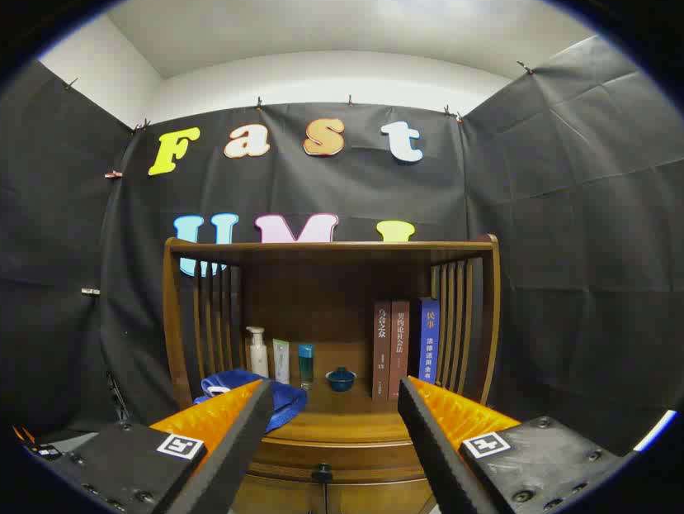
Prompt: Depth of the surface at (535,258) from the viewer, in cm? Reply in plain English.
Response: In this image, the depth of the surface at (535,258) is roughly 80.2 cm.

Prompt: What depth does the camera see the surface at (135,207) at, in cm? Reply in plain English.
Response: The surface at (135,207) sits 109.1 cm from the camera.

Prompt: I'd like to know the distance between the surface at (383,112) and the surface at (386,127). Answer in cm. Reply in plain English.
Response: In the real scene, the surface at (383,112) and the surface at (386,127) are separated by 16.7 cm, point to point.

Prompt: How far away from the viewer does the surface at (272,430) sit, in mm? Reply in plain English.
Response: The surface at (272,430) appears at a camera distance of 383 mm.

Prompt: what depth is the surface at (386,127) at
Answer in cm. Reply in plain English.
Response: In camera coordinates, the surface at (386,127) has a depth of 137.9 cm.

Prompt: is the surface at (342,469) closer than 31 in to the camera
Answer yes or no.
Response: yes

